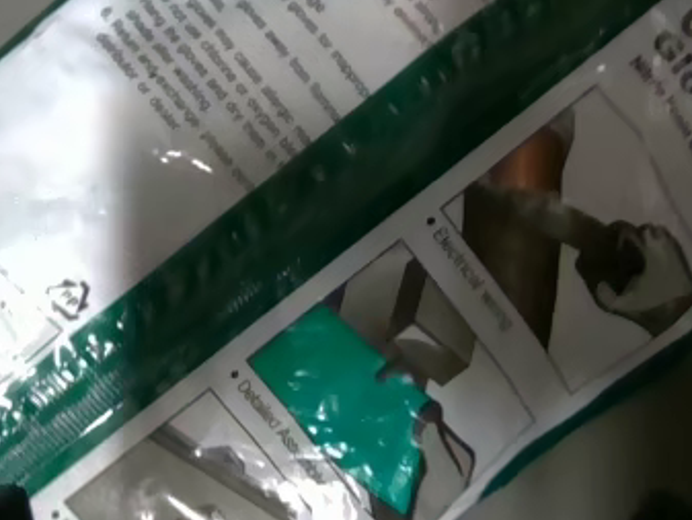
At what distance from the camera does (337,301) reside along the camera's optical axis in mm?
131

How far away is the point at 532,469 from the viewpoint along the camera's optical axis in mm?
144

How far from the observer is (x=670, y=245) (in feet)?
0.45

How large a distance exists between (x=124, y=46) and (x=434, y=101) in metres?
0.06

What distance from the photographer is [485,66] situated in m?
0.13

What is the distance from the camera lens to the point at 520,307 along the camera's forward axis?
0.13 m

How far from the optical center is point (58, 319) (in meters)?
0.13

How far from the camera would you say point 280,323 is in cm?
13.1

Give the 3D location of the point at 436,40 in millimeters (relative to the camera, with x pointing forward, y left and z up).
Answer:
(130, -17, 42)

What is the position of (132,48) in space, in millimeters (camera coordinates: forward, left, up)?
(126, 40, 40)

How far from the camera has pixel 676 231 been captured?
13.7cm

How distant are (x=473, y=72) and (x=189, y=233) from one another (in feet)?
0.21

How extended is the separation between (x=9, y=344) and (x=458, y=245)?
0.09 m

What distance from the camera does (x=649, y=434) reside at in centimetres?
14.5

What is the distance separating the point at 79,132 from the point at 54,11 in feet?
0.08

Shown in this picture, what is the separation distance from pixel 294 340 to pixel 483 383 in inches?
1.54

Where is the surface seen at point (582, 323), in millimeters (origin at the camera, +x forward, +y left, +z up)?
(137, -48, -13)

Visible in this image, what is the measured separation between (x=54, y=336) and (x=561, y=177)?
10.4 cm
